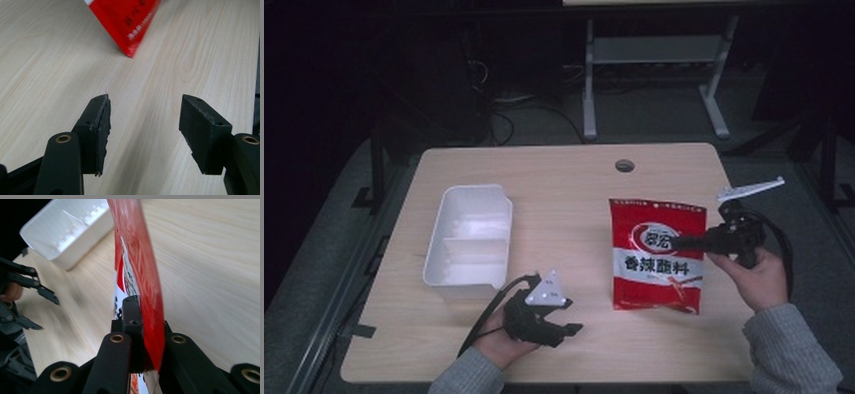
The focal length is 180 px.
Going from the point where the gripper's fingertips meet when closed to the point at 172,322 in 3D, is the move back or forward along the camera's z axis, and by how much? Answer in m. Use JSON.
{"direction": "forward", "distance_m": 0.134}

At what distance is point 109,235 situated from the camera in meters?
0.41

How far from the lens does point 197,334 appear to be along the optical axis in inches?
8.91

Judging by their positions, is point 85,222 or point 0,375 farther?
point 85,222

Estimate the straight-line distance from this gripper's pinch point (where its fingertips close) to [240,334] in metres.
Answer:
0.16

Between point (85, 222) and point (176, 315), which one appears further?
point (85, 222)

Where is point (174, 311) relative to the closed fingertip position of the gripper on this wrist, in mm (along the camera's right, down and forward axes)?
(60, 15, 141)

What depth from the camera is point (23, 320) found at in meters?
0.25

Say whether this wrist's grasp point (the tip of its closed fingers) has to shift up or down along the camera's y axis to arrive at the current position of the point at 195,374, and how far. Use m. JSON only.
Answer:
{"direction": "down", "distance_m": 0.017}

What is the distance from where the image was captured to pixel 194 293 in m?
0.26

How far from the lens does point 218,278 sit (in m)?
0.25

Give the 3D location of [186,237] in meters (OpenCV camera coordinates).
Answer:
(0.098, -0.103, 0.314)

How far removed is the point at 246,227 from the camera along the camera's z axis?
0.28 m

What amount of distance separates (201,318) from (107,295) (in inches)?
6.29

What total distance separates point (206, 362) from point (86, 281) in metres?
0.33

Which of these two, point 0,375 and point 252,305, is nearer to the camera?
point 252,305

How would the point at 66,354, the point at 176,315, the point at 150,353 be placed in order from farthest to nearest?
the point at 66,354 > the point at 176,315 > the point at 150,353

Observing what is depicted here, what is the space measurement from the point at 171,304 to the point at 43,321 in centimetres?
25.9

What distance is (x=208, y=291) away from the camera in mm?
249

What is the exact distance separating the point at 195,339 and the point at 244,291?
8.7 centimetres

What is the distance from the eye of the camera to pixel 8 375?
0.39m

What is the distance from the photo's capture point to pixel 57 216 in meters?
0.45

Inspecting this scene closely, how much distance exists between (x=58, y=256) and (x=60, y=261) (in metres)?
0.01

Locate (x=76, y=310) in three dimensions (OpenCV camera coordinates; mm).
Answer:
(-101, 27, 330)

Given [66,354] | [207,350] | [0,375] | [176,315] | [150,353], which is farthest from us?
[0,375]

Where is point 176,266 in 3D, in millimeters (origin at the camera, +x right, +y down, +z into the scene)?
(75, -48, 290)

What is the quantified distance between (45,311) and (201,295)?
302 millimetres
